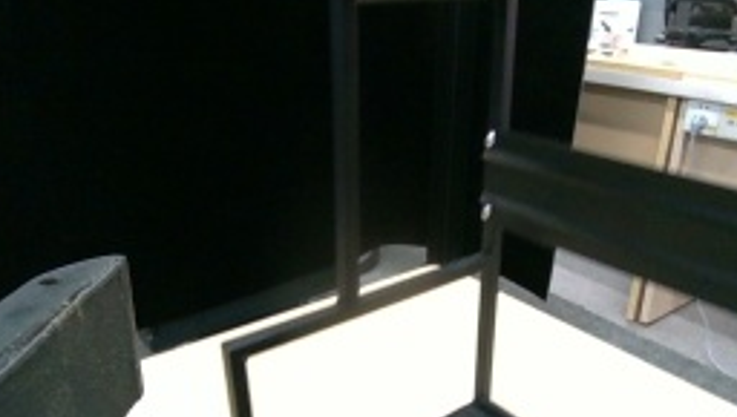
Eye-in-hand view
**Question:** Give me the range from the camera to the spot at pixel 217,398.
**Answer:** ~48.0cm

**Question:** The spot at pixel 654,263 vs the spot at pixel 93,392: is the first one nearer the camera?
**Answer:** No

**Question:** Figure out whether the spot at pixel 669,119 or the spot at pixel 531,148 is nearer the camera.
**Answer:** The spot at pixel 531,148

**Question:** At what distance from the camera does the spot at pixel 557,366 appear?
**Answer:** ~52.6cm

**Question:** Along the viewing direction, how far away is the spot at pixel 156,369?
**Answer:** ~51.6cm

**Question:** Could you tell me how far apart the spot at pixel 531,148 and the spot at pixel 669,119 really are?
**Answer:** ~134.4cm

